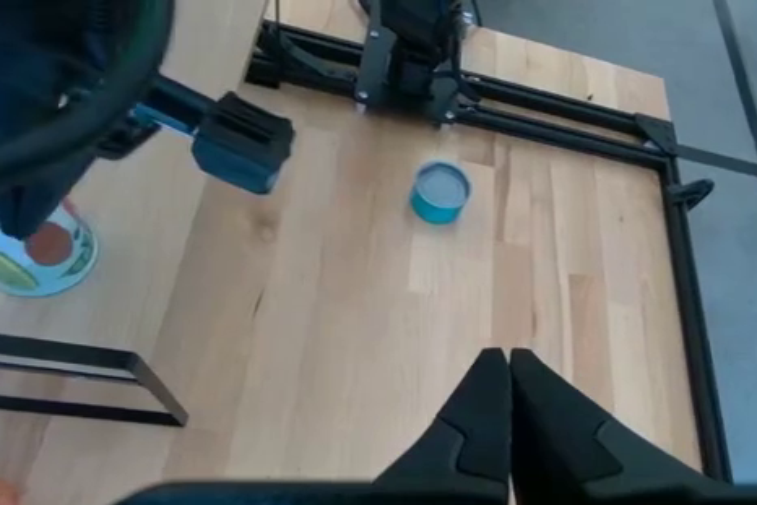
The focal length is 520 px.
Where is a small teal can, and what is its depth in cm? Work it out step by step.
Position in the image: (439, 195)
Edges: (432, 223), (449, 163)
Apparent span = sqrt((449 - 432)^2 + (223 - 163)^2) = 62 px
Real span ≈ 7.3 cm
Distance = focal length * real span / apparent span = 520 * 7.3 / 62 = 61.2 cm
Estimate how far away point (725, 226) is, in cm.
200.6
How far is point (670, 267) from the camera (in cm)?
66.8
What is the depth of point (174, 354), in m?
0.468
